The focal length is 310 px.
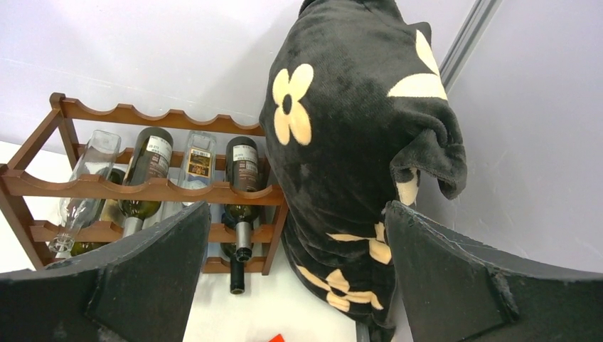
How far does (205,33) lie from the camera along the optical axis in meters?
0.62

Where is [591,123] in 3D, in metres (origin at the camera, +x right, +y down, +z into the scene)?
(0.309, -0.051, 0.324)

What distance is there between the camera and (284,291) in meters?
0.67

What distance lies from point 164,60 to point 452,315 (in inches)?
28.28

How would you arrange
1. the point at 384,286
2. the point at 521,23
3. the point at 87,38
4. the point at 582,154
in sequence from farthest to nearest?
1. the point at 87,38
2. the point at 384,286
3. the point at 521,23
4. the point at 582,154

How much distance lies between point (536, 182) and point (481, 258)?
15.03 inches

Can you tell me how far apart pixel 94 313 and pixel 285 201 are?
0.47 m

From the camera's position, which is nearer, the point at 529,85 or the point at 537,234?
the point at 537,234

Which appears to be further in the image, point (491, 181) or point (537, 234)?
point (491, 181)

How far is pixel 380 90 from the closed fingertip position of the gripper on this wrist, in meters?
0.18

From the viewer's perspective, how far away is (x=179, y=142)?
68.9cm

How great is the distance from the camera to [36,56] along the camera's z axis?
25.97 inches

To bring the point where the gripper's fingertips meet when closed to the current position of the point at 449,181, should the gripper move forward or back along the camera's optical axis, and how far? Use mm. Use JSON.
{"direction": "forward", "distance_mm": 113}

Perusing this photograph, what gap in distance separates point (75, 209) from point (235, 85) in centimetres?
38.8

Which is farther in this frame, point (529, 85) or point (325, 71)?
point (529, 85)

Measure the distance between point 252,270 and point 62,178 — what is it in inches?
20.77

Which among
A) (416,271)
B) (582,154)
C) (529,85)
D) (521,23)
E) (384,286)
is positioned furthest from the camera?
(384,286)

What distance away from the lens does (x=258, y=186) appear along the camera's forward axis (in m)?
0.64

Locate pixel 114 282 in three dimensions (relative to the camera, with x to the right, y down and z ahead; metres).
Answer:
(-0.044, 0.026, 0.072)

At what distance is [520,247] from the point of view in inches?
14.77

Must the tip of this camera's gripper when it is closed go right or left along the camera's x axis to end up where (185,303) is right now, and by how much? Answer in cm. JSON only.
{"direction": "left", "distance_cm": 4.2}

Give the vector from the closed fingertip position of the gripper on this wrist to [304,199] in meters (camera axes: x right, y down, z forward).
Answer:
(0.008, 0.021, 0.275)

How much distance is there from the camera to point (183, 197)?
490mm

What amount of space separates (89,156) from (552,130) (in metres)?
0.75

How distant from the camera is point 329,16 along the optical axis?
39.9 centimetres

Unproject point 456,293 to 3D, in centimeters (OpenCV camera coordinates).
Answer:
(4.2, 3.3, 8.2)

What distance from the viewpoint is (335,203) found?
38.7 cm
